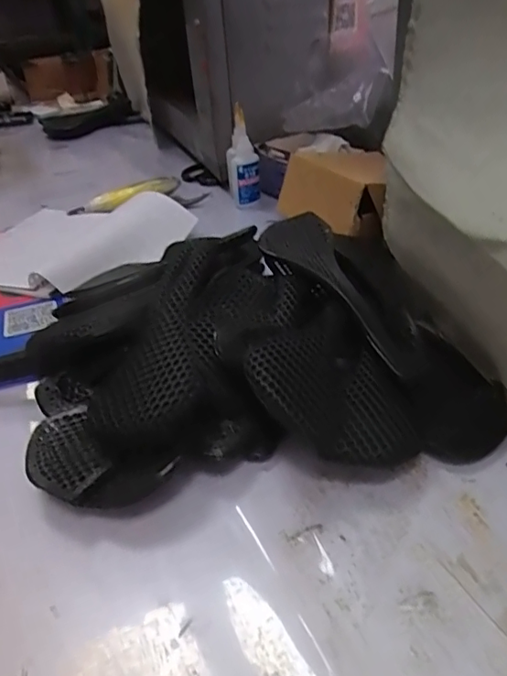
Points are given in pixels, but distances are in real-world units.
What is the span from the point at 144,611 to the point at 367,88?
0.729 meters

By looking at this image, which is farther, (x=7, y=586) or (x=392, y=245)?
(x=392, y=245)

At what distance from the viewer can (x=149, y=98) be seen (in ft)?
3.369

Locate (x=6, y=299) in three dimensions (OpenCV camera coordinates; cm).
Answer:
(-29.2, -4.5, 63.4)

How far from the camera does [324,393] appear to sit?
14.83 inches

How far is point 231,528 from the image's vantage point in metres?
0.354

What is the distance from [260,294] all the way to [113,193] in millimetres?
419

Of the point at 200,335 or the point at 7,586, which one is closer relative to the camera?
the point at 7,586

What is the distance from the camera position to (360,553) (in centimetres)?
33.3

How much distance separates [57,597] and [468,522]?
26.1cm

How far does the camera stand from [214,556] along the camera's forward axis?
339 mm

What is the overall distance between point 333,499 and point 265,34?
2.144ft

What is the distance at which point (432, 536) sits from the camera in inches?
13.35

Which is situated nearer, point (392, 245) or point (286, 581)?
point (286, 581)

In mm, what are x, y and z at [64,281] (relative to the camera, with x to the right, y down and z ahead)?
(-227, -68, 643)

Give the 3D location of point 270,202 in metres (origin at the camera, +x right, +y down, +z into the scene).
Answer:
(0.026, -0.206, 0.817)

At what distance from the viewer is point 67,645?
0.988 ft

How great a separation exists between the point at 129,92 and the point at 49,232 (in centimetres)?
64.6

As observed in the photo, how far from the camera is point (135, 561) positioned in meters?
0.343

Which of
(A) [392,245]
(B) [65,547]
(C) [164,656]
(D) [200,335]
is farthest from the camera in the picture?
(A) [392,245]

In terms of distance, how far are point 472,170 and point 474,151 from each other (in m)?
0.029

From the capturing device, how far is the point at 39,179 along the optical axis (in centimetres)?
95.3

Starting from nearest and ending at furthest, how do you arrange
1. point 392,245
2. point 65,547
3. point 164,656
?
1. point 164,656
2. point 65,547
3. point 392,245
